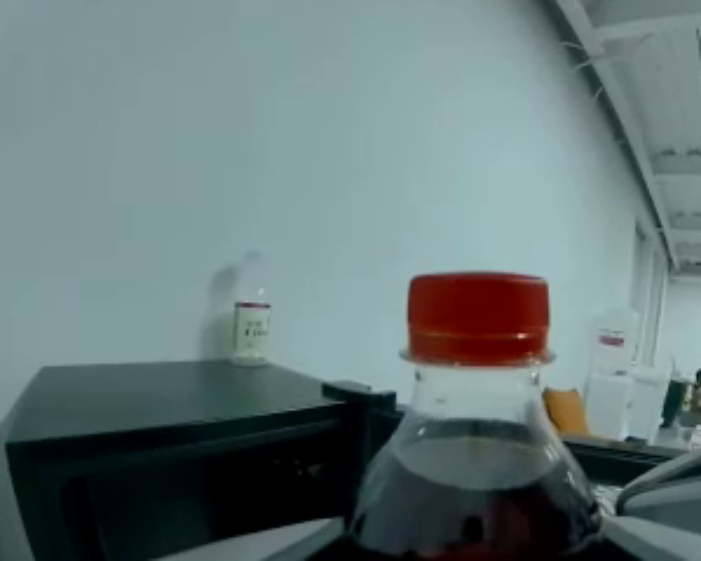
Seen from the camera, the spot at column 134, row 367 lies at a depth of 0.54 meters.
The spot at column 233, row 113 is at a depth of 0.68 meters.
Of the spot at column 606, row 153 and the spot at column 209, row 386, the more distant from the viewpoint is the spot at column 606, row 153.
The distance between the lens and the spot at column 655, row 400 is 2.38 meters.
The camera sees the spot at column 599, row 52 at a depth of 1.52 meters.
The range from the camera to the spot at column 549, row 235 is 1.54 meters.
